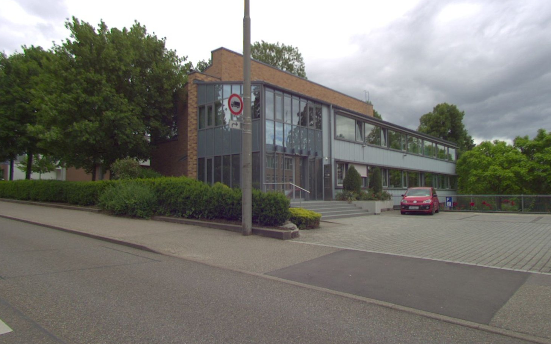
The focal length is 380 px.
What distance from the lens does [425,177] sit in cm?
3440

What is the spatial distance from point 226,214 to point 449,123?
2038 inches

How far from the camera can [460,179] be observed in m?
43.5

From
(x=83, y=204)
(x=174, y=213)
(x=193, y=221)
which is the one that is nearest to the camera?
(x=193, y=221)

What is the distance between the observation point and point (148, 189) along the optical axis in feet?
46.8

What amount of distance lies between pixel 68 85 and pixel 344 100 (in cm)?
2212

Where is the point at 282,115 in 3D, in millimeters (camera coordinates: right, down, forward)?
(374, -2815, 19252)

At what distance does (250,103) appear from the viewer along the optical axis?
10.5 meters

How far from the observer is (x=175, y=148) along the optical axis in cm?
2575

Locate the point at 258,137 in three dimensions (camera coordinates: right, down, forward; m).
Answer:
(-0.80, -1.61, 18.31)

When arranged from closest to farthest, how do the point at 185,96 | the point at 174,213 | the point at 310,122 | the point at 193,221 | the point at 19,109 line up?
the point at 193,221
the point at 174,213
the point at 310,122
the point at 185,96
the point at 19,109

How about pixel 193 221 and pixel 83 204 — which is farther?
pixel 83 204

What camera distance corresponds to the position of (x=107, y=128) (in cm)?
2269

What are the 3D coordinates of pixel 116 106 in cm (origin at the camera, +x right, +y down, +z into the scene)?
(-874, -351, 2072)

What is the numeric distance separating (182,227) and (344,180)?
657 inches

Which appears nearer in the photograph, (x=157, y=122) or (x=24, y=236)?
(x=24, y=236)

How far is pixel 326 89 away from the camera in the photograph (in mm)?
31802

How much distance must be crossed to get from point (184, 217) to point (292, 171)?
8.28 m

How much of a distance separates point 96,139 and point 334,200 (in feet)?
44.6

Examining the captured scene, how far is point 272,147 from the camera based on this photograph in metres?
18.6

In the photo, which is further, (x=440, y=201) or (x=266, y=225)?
(x=440, y=201)

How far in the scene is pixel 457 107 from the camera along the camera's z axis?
184 ft

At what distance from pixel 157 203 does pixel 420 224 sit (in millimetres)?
10720
